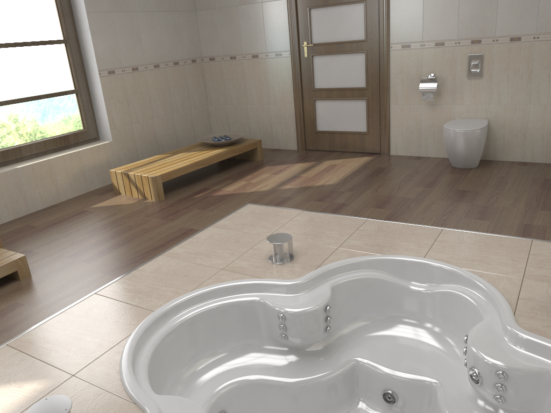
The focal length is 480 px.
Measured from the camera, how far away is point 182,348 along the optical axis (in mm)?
2398

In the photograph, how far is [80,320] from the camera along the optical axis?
2.35m

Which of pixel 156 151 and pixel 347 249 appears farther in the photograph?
pixel 156 151

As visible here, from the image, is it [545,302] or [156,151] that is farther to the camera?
[156,151]

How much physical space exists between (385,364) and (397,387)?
0.12m

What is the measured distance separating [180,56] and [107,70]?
3.40 feet

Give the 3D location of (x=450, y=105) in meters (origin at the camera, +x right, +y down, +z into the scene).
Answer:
(1.60, -0.93, 4.37)

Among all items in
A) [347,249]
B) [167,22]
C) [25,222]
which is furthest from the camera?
[167,22]

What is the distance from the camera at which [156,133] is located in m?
5.16

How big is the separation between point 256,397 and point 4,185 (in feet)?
8.99

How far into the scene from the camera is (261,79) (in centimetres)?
532

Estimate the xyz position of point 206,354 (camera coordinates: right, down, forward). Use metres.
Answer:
(-0.36, 0.78, 2.51)

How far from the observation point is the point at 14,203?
154 inches

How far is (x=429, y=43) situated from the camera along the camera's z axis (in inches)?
169

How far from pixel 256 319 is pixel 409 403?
2.86 feet

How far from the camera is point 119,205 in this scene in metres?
4.02

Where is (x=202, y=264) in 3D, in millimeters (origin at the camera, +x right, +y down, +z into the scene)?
(-431, 345, 2819)

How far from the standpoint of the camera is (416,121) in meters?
4.58

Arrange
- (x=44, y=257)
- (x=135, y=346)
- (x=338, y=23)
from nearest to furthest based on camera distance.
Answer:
(x=135, y=346) → (x=44, y=257) → (x=338, y=23)

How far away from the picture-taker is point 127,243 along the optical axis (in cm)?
322

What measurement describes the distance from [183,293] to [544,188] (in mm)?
2746

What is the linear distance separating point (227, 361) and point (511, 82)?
330cm
